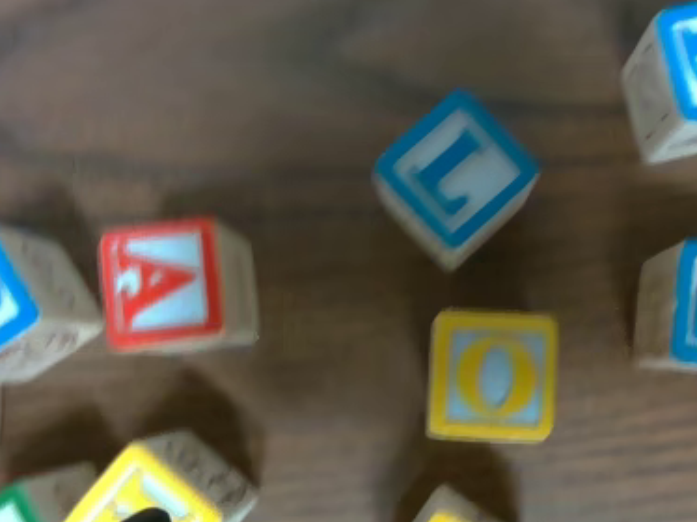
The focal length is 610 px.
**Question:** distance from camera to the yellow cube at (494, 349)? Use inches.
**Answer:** 5.7 in

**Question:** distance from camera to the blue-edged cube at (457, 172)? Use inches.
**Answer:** 5.8 in

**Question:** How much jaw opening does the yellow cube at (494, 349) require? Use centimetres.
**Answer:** 3.0 cm

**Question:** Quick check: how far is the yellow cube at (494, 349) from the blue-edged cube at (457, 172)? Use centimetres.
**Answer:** 4.4 cm

